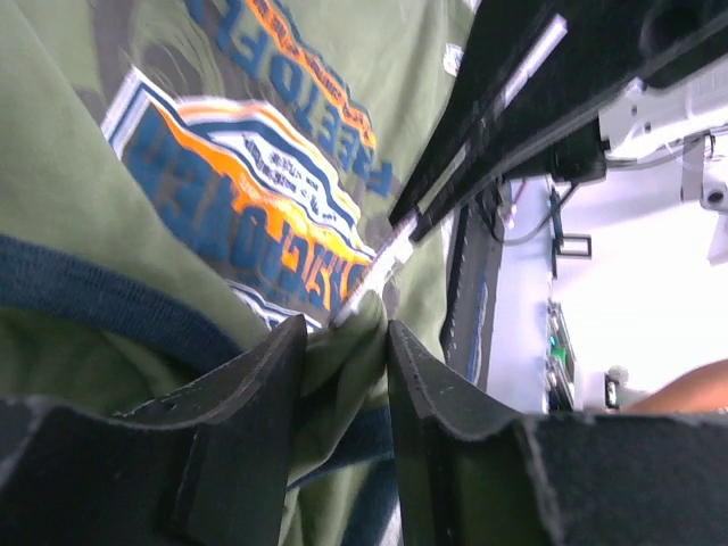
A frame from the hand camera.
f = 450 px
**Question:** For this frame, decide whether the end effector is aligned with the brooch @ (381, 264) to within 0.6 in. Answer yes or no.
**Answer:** No

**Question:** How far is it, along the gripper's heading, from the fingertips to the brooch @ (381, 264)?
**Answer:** Approximately 0.006 m

